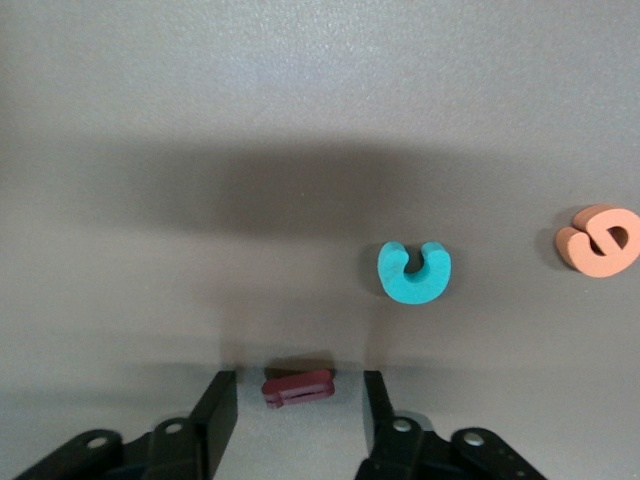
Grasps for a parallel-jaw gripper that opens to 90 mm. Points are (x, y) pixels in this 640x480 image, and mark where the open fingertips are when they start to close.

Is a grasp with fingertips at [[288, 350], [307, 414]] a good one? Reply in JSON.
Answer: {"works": true}

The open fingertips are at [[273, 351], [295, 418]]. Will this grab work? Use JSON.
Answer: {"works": true}

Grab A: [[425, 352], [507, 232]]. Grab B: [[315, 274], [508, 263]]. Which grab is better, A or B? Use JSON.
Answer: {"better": "B", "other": "misses"}

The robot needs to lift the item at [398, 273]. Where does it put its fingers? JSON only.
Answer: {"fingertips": [[407, 320], [417, 214]]}

